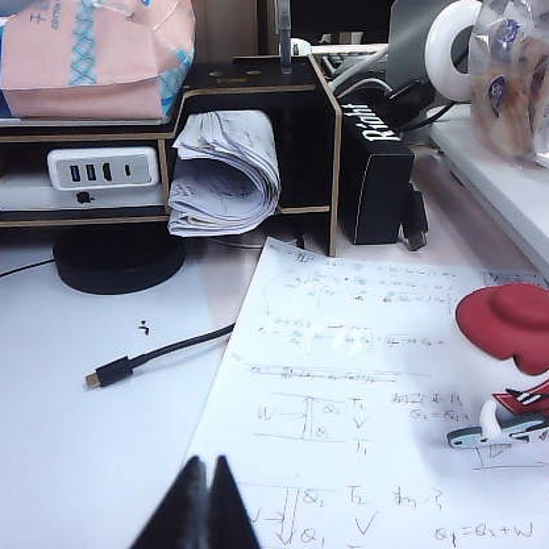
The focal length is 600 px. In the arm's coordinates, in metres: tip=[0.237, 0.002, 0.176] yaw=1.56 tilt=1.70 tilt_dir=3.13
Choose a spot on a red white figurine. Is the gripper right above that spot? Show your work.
Red white figurine: pixel (523, 370)
Spot straight below the gripper: below the picture
Error right in the picture ≈ 0.119 m
Error up in the picture ≈ 0.155 m
Picture right, in the arm's axes = (cos(yaw), sin(yaw)) = (cos(1.56), sin(1.56)) = (0.011, 1.000)
Picture up, in the arm's axes = (-sin(yaw), cos(yaw)) = (-1.000, 0.011)
Move = error right × picture right + error up × picture up = 0.119 × (0.011, 1.000) + 0.155 × (-1.000, 0.011) = (-0.154, 0.121) m
Target = tip + move = (0.237, 0.002) + (-0.154, 0.121) = (0.083, 0.123) m
Distance to move = √((-0.154)² + 0.121²) = 0.196 m
Lined up (within 0.02 m)? 0.196 ≥ 0.02, so no
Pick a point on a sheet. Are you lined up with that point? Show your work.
Sheet: pixel (366, 418)
Spot straight below the gripper: below the picture
Error right in the picture ≈ 0.054 m
Error up in the picture ≈ 0.183 m
Picture right, in the arm's axes = (cos(yaw), sin(yaw)) = (cos(1.56), sin(1.56)) = (0.011, 1.000)
Picture up, in the arm's axes = (-sin(yaw), cos(yaw)) = (-1.000, 0.011)
Move = error right × picture right + error up × picture up = 0.054 × (0.011, 1.000) + 0.183 × (-1.000, 0.011) = (-0.182, 0.056) m
Target = tip + move = (0.237, 0.002) + (-0.182, 0.056) = (0.055, 0.058) m
Distance to move = √((-0.182)² + 0.056²) = 0.190 m
Lined up (within 0.02 m)? 0.190 ≥ 0.02, so no
